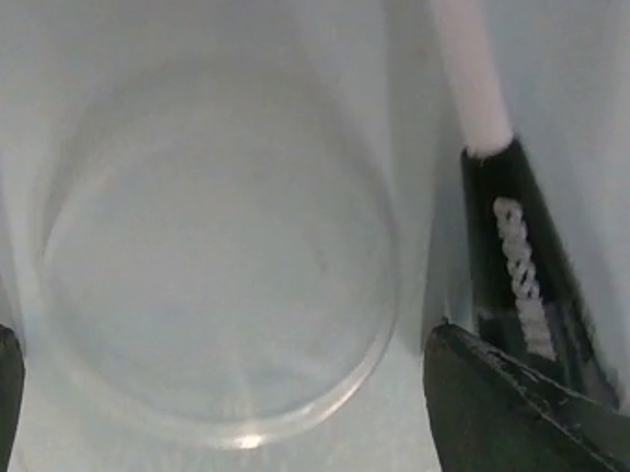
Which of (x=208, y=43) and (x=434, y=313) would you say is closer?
(x=208, y=43)

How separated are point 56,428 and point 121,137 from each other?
62mm

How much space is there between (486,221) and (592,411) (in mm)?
48

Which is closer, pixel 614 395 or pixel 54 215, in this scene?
pixel 54 215

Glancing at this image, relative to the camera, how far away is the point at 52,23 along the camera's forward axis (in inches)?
4.91

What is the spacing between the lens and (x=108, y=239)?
140mm

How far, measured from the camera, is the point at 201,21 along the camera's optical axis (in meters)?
0.127

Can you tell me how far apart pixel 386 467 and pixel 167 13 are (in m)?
0.099

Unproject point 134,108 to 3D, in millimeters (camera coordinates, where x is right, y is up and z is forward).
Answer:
(-30, 21, 131)

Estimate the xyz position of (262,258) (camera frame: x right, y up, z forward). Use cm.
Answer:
(-1.0, -0.4, 14.4)

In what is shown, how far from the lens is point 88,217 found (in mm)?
138

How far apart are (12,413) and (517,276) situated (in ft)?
0.309

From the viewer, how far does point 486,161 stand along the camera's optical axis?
0.461 feet

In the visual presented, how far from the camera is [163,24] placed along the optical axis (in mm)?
127

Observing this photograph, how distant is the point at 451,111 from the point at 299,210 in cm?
3.0

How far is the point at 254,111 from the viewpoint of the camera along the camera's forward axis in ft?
0.438

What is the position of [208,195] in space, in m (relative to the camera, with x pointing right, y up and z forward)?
(-0.019, 0.007, 0.138)

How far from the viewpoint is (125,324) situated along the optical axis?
14.7 cm

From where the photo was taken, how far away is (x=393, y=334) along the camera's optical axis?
0.153 metres
